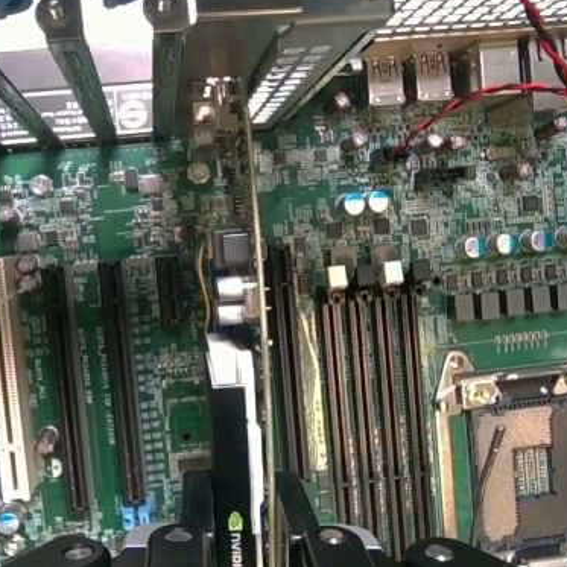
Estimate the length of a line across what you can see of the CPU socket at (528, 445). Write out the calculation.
Real size ≈ 7.4 cm
Endpoints: (521, 369), (539, 553)
Apparent size = √((539 − 521)² + (553 − 369)²) = 185 px
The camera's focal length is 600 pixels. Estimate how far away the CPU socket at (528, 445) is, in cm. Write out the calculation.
Distance from the camera = focal length × real size / apparent size = 600 × 7.4 / 185 = 24.0 cm
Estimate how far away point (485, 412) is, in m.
0.233
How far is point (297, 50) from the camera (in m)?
0.133
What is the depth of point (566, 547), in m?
0.235
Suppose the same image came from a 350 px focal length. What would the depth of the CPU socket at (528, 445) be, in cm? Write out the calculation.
Distance from the camera = focal length × real size / apparent size = 350 × 7.4 / 185 = 14.0 cm
